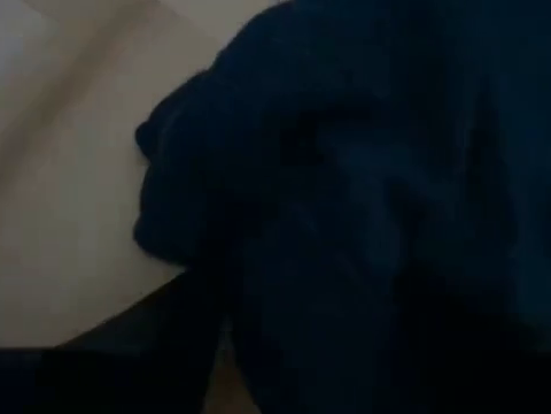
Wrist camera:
From where the picture was taken, the point at (406, 253) is about 103 millimetres away.
Looking through the camera, the point at (239, 101) is about 107 millimetres away.
The segment joining the point at (431, 158) and the point at (216, 46) has a length of 78 millimetres.
The point at (431, 158) appears at a camera distance of 124 millimetres.
Of the point at (355, 336) and the point at (526, 346), the one in front from the camera's view is the point at (526, 346).
The point at (216, 46) has a depth from the camera of 113 millimetres.
The camera's distance to the point at (299, 309) comes out to 93 millimetres.
